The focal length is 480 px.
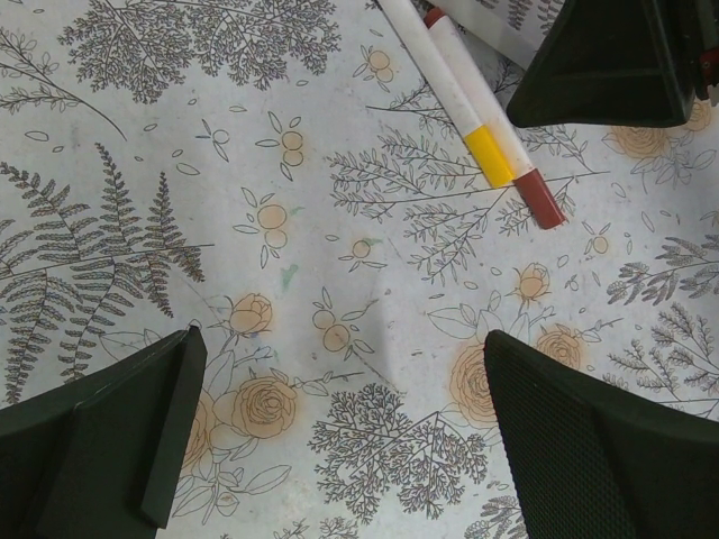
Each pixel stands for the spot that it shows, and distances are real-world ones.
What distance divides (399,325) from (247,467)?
91 mm

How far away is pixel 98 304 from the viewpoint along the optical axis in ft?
0.63

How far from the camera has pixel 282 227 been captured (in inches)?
8.47

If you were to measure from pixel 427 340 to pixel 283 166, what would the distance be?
0.342 feet

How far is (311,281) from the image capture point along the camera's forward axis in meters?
0.22

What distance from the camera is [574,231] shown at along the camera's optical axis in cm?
25.5

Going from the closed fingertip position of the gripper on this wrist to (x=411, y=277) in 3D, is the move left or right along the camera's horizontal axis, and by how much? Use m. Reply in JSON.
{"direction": "right", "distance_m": 0.030}

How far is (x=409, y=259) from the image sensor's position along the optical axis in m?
0.23

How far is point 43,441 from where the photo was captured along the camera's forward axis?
0.07m

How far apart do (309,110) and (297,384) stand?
4.92 inches

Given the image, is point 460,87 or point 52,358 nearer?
point 52,358

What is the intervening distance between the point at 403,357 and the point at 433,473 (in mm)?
55

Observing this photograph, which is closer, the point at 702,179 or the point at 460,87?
the point at 460,87

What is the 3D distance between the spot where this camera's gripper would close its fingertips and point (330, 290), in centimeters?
7.0

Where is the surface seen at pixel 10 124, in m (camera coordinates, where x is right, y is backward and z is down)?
(-0.141, -0.191, -0.059)

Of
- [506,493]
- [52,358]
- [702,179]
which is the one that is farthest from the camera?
[702,179]

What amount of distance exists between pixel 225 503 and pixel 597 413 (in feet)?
0.55

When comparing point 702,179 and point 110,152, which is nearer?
point 110,152

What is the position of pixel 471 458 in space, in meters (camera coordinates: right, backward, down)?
(0.053, -0.227, 0.089)

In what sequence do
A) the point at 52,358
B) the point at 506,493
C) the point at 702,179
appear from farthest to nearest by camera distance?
the point at 702,179
the point at 506,493
the point at 52,358

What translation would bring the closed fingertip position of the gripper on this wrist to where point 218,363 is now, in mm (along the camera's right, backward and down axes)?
(-54, -53, 19)

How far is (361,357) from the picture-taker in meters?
0.22

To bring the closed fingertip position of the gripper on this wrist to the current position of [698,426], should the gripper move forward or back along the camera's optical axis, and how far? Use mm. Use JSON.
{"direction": "back", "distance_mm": 73}

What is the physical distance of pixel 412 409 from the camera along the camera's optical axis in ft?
0.73

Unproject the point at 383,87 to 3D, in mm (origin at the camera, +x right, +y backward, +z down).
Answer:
(12, -235, -89)

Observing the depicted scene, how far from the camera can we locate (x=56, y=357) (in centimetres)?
18.6

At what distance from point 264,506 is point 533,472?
0.434 ft
